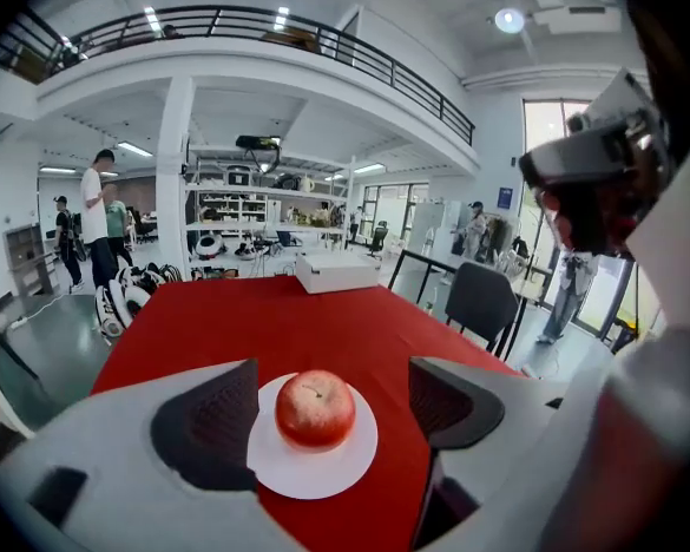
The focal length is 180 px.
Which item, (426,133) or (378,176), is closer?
(426,133)

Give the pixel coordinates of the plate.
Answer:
(311, 467)

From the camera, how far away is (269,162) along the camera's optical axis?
2.236 metres

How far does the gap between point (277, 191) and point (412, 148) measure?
122.51 inches

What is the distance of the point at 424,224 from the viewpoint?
14.488 feet

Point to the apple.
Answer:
[314, 406]

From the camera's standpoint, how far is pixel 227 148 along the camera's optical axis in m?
1.365

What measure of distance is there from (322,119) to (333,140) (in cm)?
95.3

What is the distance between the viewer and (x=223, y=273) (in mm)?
2331

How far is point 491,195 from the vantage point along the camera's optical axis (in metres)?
3.236

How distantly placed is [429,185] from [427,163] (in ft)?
2.370

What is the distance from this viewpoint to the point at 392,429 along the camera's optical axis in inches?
7.08

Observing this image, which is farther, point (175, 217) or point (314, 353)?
point (175, 217)

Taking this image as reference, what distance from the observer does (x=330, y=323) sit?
1.233 ft

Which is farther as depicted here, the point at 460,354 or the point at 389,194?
the point at 389,194

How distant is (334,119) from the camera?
2.440m

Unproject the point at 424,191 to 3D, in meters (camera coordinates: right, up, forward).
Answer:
(2.496, 2.623, 5.041)

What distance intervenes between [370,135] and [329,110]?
1125mm

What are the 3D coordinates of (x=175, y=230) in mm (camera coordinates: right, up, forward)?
(-1719, 462, 1333)
